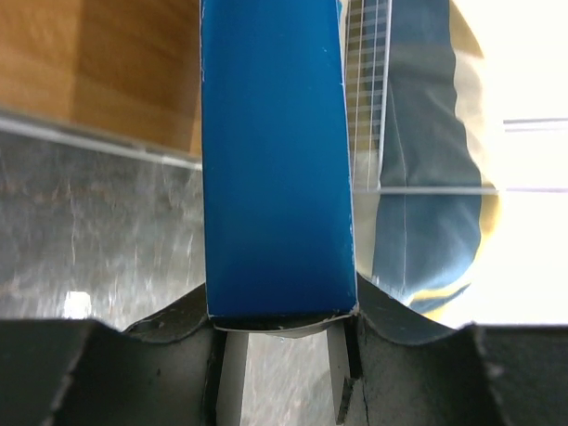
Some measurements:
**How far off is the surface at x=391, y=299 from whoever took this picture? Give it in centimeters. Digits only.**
9.1

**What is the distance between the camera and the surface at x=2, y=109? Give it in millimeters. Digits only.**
118

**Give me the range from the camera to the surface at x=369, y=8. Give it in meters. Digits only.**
0.317

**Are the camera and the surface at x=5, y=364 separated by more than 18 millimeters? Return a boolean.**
true

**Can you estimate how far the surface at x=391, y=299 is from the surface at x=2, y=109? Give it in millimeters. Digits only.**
133

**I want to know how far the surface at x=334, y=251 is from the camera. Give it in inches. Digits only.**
3.1

